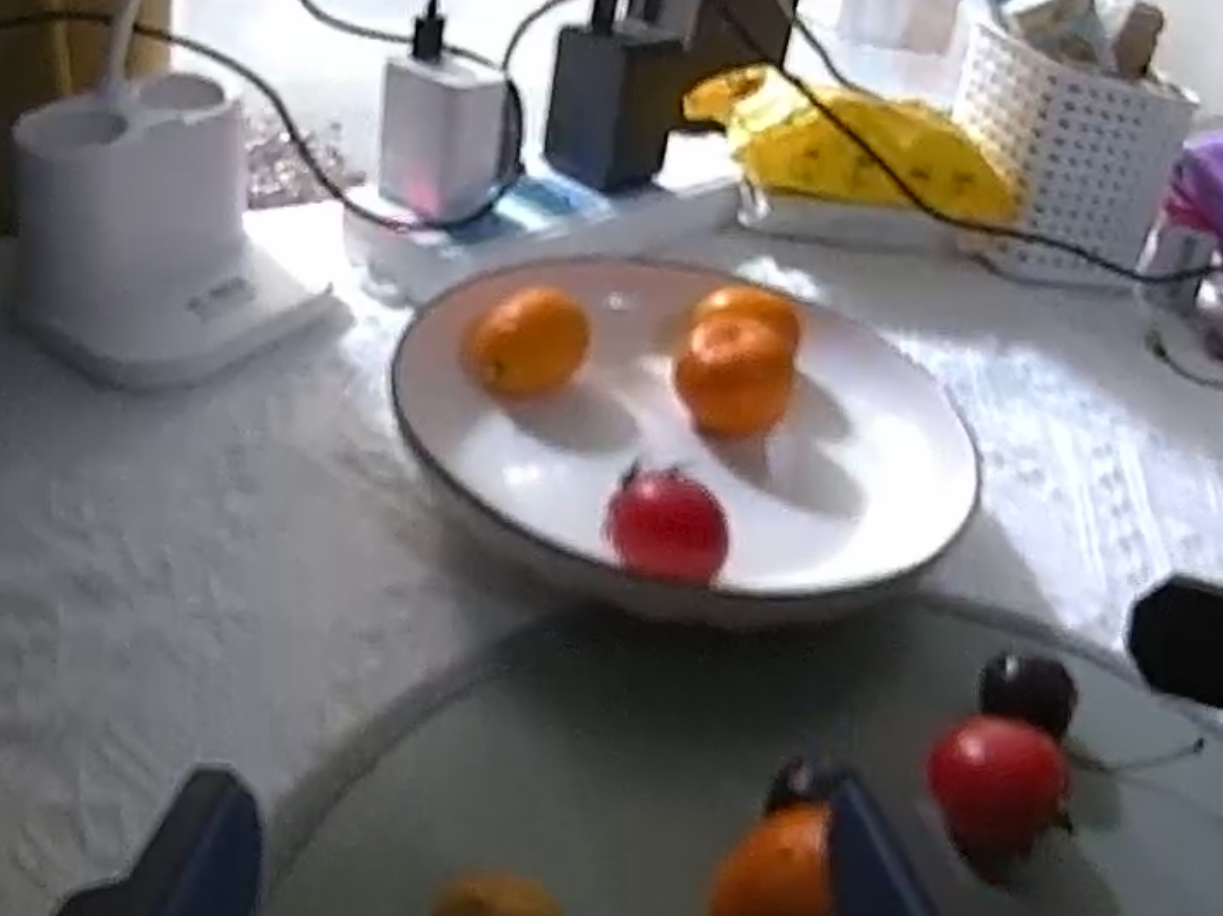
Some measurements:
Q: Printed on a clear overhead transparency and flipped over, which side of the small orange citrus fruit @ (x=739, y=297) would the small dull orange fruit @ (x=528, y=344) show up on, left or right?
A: Right.
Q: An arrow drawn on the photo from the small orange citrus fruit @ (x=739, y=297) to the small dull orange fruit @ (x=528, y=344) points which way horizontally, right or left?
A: Left.
